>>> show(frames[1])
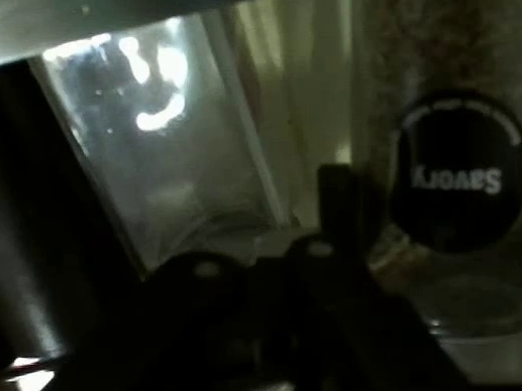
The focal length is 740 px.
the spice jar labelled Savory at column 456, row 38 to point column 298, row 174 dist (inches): 4.3
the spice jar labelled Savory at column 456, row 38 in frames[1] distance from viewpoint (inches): 5.2
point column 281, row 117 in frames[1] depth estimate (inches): 9.0
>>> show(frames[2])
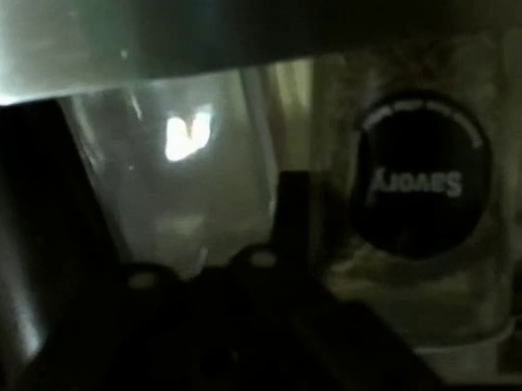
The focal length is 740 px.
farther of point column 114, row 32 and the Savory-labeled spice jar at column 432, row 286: Savory-labeled spice jar at column 432, row 286
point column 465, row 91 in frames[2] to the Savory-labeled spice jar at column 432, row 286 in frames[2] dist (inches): 1.6
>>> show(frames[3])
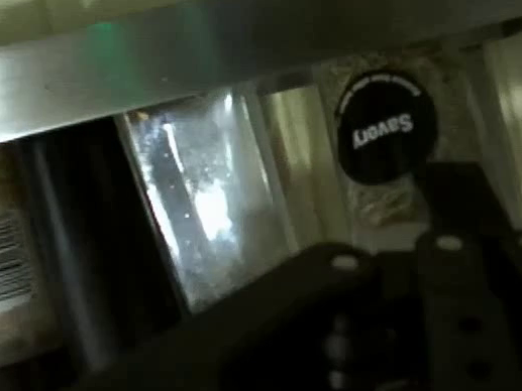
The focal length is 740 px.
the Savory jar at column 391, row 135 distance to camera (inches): 7.3
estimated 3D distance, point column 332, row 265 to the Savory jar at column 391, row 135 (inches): 2.9
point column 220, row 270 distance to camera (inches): 9.3
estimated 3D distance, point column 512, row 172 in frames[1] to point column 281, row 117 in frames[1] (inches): 4.0
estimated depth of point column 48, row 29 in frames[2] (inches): 5.1
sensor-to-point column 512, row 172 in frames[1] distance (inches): 5.4
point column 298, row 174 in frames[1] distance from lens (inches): 9.3
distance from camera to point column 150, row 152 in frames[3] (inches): 8.8
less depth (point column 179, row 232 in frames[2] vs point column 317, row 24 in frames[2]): point column 317, row 24 in frames[2]
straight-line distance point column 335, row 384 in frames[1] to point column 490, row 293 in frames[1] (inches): 2.1
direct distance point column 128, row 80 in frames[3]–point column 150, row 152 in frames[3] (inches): 1.3
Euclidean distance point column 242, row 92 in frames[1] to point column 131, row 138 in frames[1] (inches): 1.1
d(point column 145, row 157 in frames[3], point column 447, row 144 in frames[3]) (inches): 3.6
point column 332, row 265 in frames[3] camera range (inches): 4.7
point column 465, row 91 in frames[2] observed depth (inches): 5.5
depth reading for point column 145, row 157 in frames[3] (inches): 8.8
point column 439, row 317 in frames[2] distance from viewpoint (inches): 6.0
